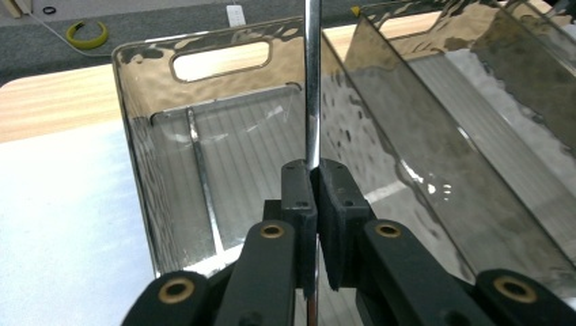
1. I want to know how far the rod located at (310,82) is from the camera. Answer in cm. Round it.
Roughly 9 cm.
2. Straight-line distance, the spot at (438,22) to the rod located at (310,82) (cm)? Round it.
Roughly 31 cm.
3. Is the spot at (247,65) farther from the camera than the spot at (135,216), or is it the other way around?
The spot at (247,65).
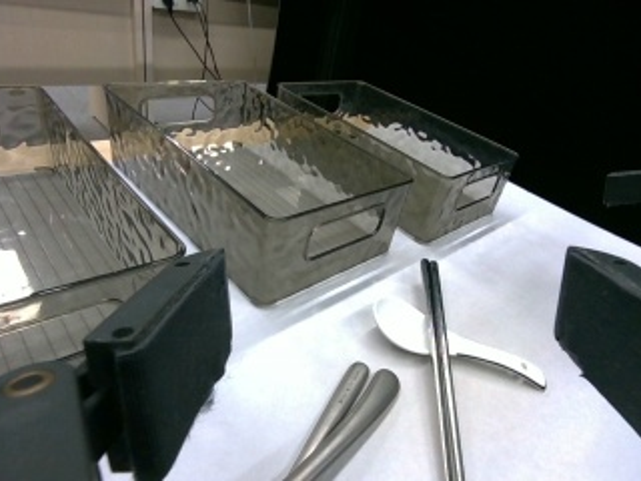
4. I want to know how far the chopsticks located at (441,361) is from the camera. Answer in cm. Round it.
Roughly 29 cm.
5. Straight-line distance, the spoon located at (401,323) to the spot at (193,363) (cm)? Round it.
Roughly 25 cm.
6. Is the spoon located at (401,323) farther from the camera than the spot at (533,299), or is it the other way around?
The spot at (533,299).
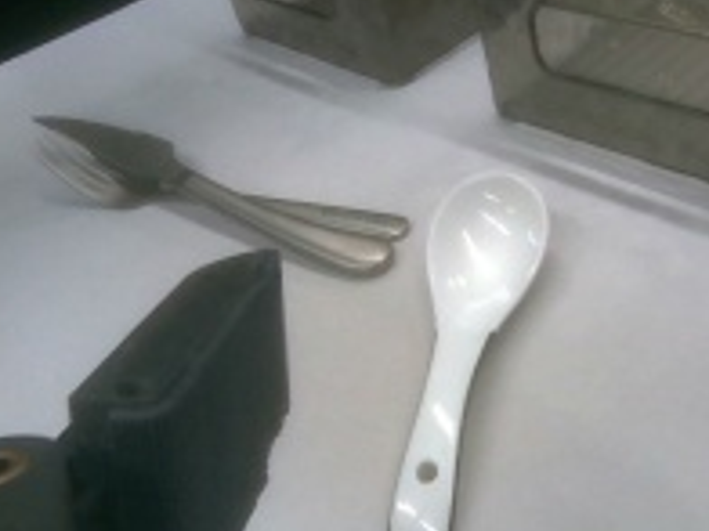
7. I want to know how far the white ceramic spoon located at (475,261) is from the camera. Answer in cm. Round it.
Roughly 28 cm.
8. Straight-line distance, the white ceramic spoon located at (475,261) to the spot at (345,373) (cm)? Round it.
Roughly 6 cm.
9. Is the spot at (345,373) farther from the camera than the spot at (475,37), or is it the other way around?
The spot at (475,37).
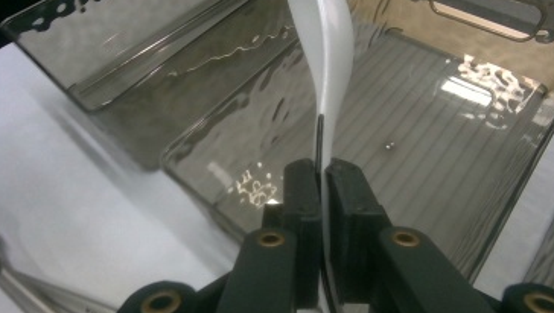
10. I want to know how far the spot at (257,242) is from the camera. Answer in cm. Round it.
Roughly 7 cm.
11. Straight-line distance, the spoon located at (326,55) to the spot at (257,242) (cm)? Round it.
Roughly 6 cm.
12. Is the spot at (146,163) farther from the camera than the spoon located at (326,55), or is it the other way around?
The spot at (146,163).
